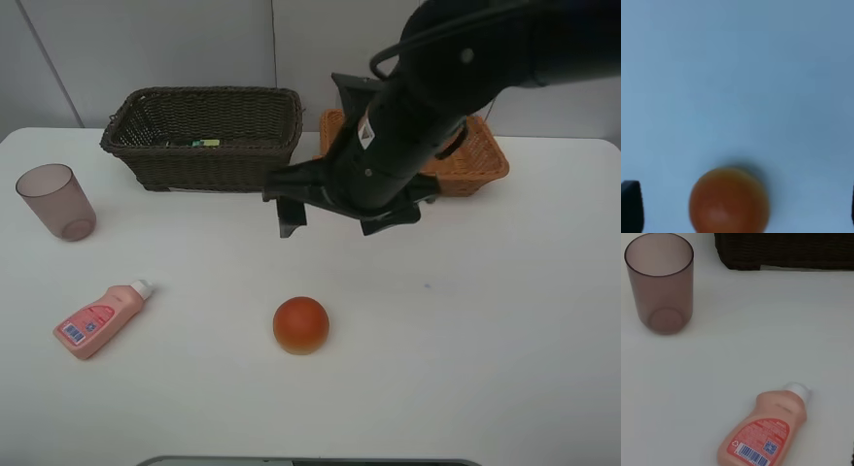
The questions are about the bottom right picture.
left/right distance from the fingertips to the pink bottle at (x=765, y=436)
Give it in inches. right 1.5in
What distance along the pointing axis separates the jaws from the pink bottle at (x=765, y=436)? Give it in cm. 20.3cm
